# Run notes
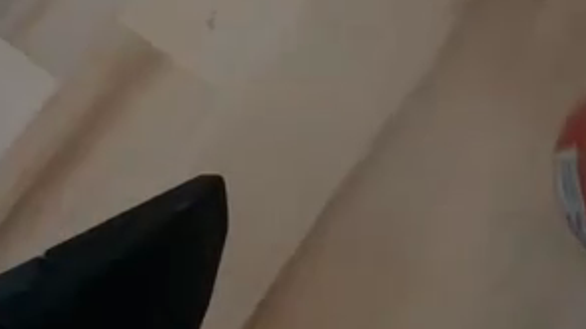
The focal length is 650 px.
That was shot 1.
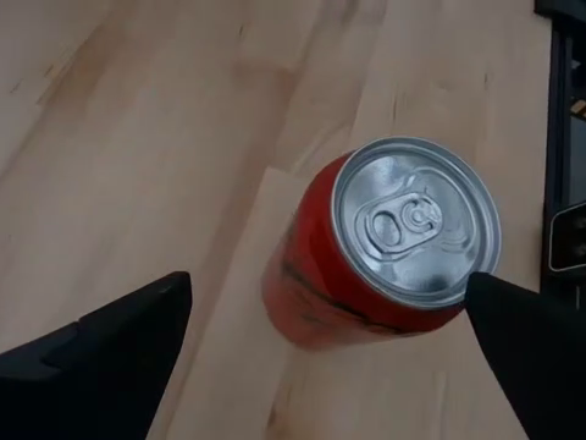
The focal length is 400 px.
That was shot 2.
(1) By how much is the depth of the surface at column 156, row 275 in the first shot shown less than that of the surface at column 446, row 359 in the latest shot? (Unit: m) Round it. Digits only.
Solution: 0.14
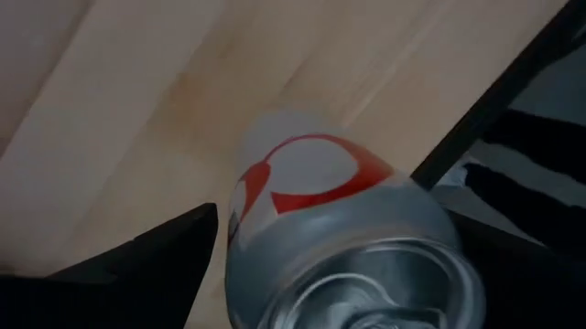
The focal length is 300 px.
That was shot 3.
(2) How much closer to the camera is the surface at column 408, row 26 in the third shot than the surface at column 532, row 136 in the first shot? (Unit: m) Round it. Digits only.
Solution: 0.03
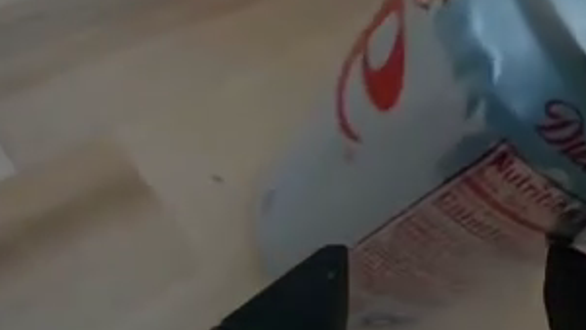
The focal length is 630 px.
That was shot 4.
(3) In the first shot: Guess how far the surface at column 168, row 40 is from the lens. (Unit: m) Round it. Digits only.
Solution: 0.22
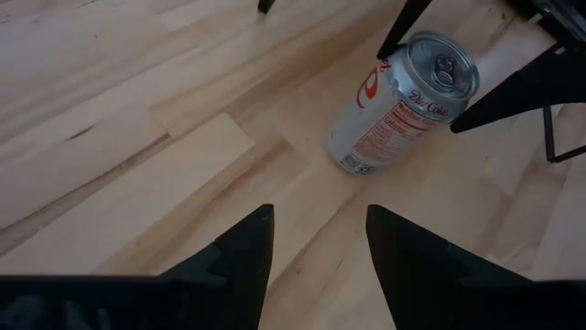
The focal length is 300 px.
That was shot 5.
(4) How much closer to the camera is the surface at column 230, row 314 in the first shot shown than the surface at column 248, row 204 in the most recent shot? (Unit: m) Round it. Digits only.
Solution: 0.04
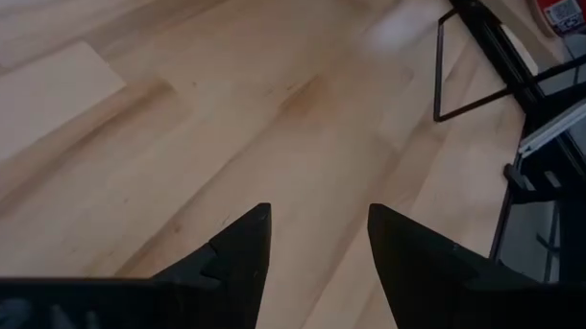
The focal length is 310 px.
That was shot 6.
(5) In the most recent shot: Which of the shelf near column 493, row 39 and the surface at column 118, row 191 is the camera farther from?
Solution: shelf near column 493, row 39
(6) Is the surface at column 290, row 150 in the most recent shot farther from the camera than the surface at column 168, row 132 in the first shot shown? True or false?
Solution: true
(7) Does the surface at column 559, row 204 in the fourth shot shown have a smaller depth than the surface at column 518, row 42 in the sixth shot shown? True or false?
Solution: true
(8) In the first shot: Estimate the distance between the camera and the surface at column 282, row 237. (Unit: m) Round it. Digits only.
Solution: 0.20
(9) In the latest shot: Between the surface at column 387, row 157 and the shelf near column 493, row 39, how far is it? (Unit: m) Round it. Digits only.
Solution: 0.39
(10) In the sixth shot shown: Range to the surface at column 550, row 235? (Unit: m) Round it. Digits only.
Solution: 2.45
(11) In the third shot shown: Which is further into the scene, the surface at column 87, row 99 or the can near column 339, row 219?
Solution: surface at column 87, row 99
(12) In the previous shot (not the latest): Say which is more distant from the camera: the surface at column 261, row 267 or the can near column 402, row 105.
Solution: can near column 402, row 105
